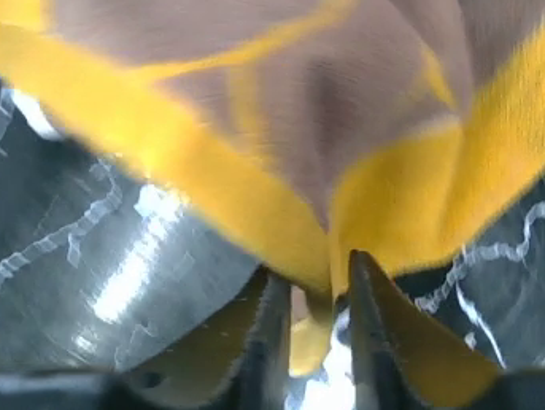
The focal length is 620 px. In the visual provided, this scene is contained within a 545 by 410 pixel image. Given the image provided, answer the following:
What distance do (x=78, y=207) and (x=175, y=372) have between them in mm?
158

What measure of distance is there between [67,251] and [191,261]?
46mm

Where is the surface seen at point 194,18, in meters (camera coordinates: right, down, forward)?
(-0.019, -0.046, 0.153)

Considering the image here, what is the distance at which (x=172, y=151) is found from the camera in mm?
147

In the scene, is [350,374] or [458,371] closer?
[458,371]

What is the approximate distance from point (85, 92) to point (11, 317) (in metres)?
0.112

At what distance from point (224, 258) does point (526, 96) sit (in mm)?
112

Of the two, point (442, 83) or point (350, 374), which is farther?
point (350, 374)

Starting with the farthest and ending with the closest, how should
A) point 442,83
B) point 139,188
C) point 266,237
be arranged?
1. point 139,188
2. point 442,83
3. point 266,237

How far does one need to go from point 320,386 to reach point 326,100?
0.106 meters

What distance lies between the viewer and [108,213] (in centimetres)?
22.5

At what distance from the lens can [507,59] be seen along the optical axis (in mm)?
180

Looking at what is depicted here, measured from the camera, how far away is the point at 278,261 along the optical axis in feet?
0.476

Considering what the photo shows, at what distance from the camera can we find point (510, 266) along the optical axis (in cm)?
19.7

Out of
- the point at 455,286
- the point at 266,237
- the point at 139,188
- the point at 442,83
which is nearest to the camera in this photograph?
the point at 266,237

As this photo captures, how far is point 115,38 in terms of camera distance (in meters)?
0.157

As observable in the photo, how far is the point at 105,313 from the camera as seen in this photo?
8.98 inches

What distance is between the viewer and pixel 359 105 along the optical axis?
6.23 inches

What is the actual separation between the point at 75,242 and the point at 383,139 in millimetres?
122

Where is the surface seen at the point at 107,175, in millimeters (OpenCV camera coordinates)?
(-58, -11, 224)

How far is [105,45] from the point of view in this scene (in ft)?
0.517

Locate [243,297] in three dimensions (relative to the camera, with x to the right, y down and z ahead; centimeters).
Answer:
(-0.5, 1.6, 11.1)

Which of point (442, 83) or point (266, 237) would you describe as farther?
point (442, 83)
